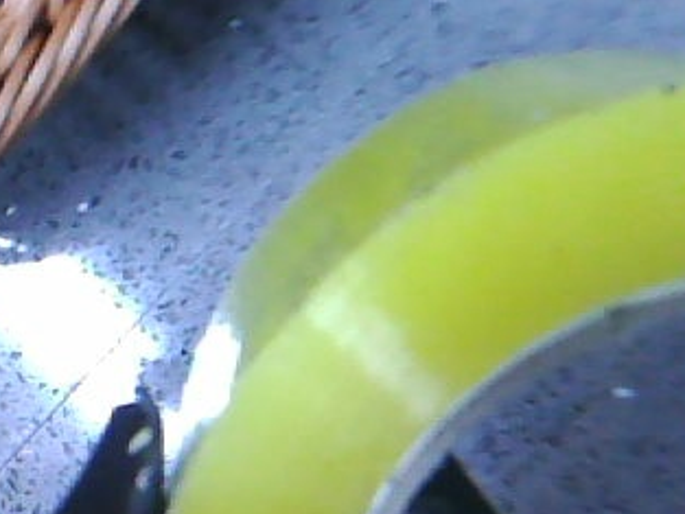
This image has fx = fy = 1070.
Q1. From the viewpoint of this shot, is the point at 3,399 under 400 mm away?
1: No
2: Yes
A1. 2

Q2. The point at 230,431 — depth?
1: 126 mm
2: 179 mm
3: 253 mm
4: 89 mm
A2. 4

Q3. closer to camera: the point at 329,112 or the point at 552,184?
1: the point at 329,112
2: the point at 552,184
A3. 2

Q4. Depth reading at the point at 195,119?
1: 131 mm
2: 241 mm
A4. 2

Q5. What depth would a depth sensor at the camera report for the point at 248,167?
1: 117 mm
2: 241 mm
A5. 2

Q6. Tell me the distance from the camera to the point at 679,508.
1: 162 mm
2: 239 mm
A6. 2

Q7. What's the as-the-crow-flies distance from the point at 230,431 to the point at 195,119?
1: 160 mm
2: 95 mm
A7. 1

